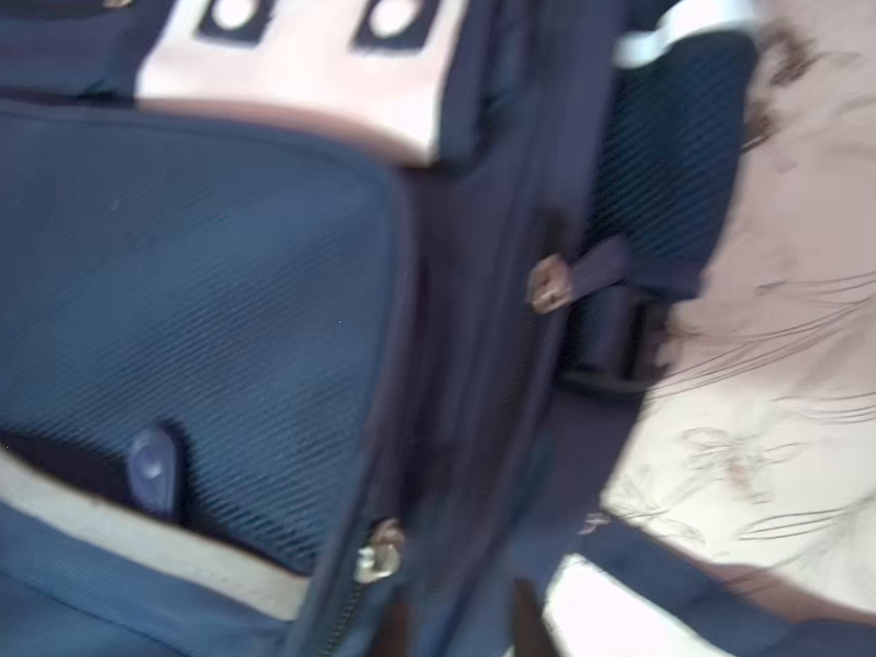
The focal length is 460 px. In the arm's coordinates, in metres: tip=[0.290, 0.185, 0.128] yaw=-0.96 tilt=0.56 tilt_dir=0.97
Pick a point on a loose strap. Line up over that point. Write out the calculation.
Loose strap: at (771, 622)
Spot straight below the gripper: (516, 486)
Offset right in the picture ≈ 0.104 m
Offset up in the picture ≈ -0.046 m
Picture right, in the arm's axes = (cos(yaw), sin(yaw)) = (cos(-0.96), sin(-0.96)) = (0.574, -0.819)
Picture up, in the arm's axes = (-sin(yaw), cos(yaw)) = (0.819, 0.574)
Move = offset right × picture right + offset up × picture up = 0.104 × (0.574, -0.819) + (-0.046) × (0.819, 0.574) = (0.022, -0.112) m
Target = tip + move = (0.290, 0.185) + (0.022, -0.112) = (0.312, 0.073) m
Distance to move = √(0.022² + (-0.112)²) = 0.114 m
Lined up before moving (within 0.02 m)? 0.114 ≥ 0.02, so no
